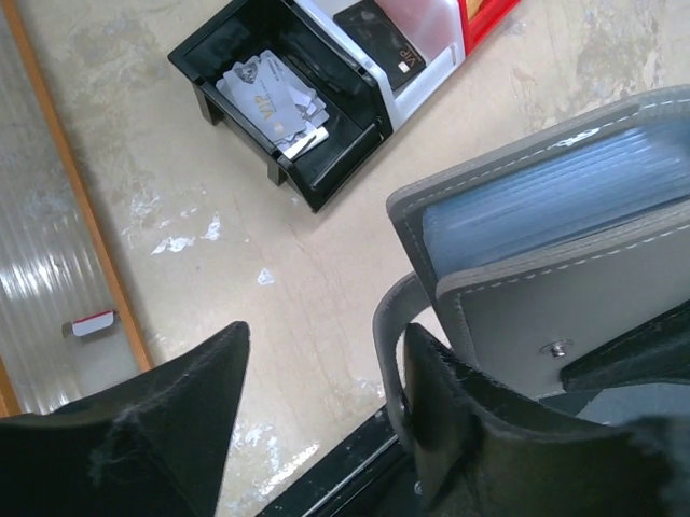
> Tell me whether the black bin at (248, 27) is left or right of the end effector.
Left
